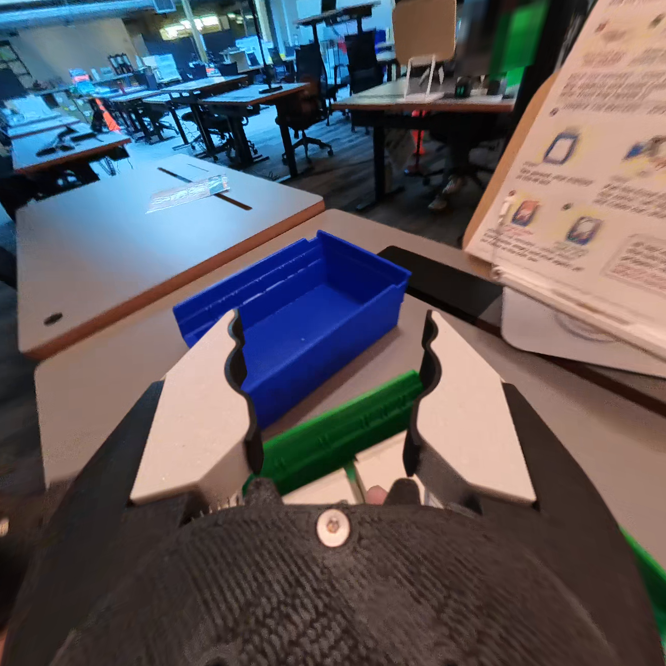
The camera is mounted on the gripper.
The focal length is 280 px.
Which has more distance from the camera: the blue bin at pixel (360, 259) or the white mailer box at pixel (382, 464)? The blue bin
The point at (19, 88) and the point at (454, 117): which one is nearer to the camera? The point at (454, 117)
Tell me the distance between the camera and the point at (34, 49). 442cm
